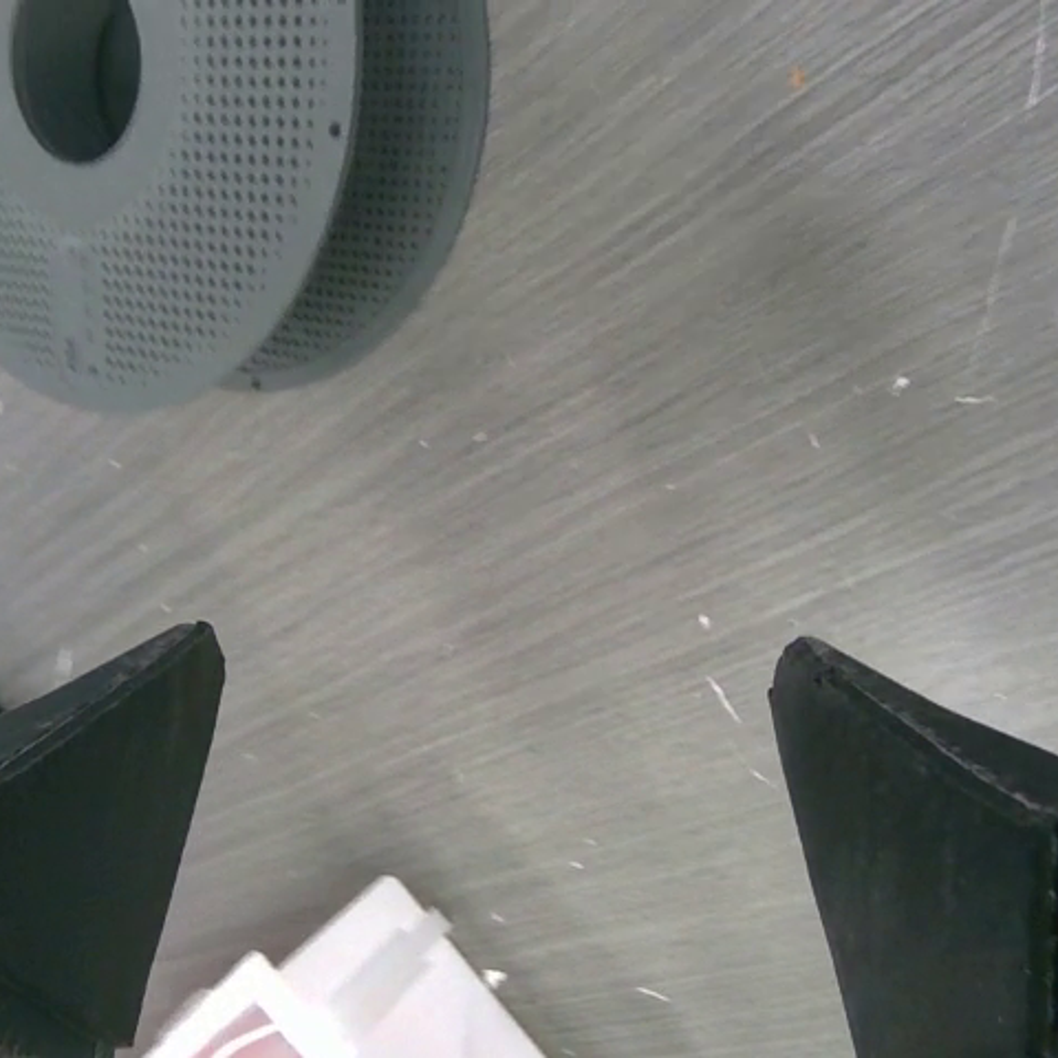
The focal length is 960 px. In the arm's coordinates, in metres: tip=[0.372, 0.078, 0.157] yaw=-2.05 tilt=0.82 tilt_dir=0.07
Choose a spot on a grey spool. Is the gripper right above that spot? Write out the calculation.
Grey spool: at (181, 166)
Spot straight below the gripper: (747, 515)
Offset right in the picture ≈ -0.137 m
Offset up in the picture ≈ 0.096 m
Picture right, in the arm's axes = (cos(yaw), sin(yaw)) = (cos(-2.05), sin(-2.05)) = (-0.461, -0.887)
Picture up, in the arm's axes = (-sin(yaw), cos(yaw)) = (0.887, -0.461)
Move = offset right × picture right + offset up × picture up = -0.137 × (-0.461, -0.887) + 0.096 × (0.887, -0.461) = (0.148, 0.077) m
New position = tip + move = (0.372, 0.078) + (0.148, 0.077) = (0.520, 0.155) m
Distance to move = √(0.148² + 0.077²) = 0.167 m
Lined up (within 0.02 m)? 0.167 ≥ 0.02, so no
